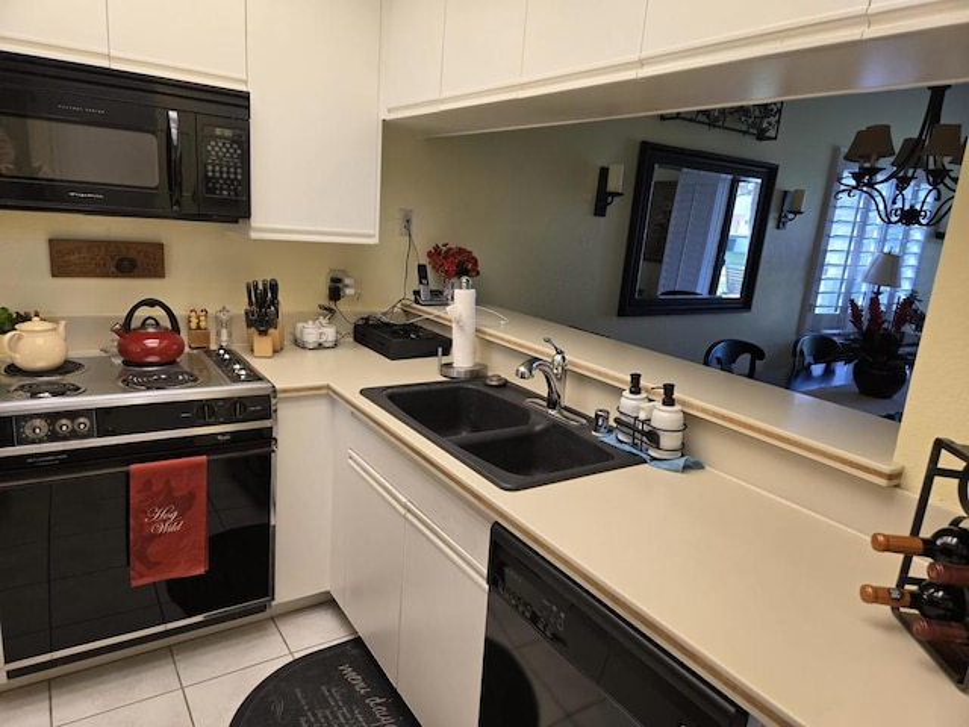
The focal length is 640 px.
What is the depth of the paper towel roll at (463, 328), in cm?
220.5
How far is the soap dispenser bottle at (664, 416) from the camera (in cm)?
154.9
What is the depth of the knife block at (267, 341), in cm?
231.6
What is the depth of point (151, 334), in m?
2.047
